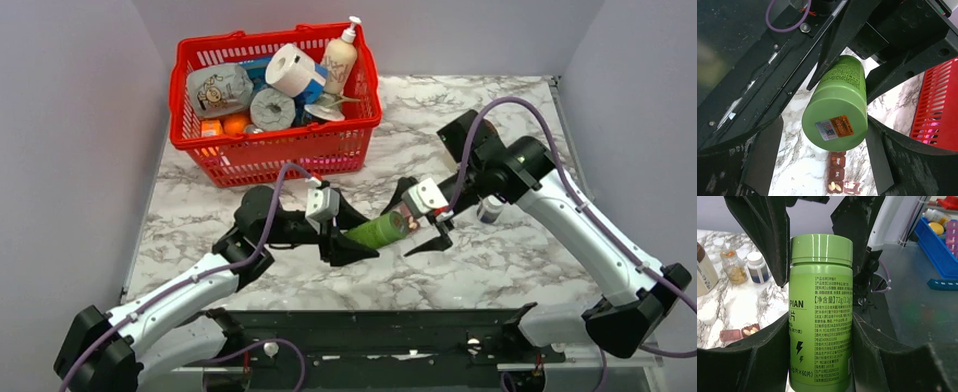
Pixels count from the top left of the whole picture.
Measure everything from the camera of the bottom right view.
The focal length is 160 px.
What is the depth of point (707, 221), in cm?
65.3
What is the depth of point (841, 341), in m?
0.11
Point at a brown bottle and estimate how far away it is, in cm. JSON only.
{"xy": [703, 276], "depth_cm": 41.0}
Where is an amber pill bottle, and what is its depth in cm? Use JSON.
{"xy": [733, 267], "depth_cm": 43.4}
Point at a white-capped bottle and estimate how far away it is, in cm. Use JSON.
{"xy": [758, 267], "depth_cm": 43.9}
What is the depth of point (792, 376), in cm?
11.1
